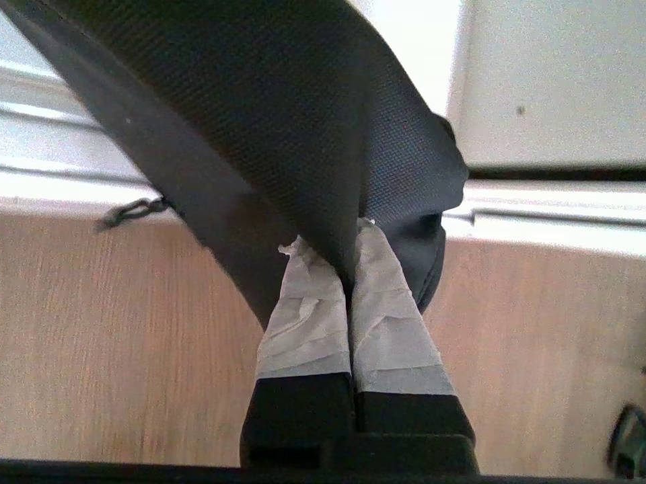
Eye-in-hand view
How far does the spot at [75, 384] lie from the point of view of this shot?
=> 0.412 m
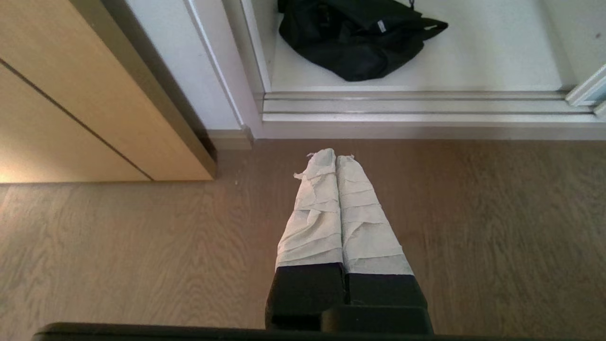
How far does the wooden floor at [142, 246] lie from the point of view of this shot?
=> 0.701 m
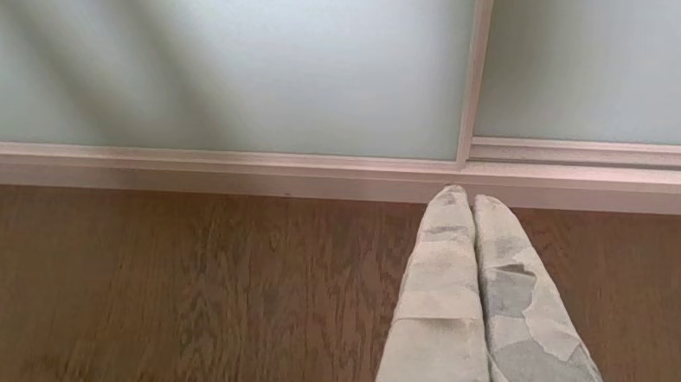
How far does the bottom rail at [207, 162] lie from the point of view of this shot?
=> 0.771 m
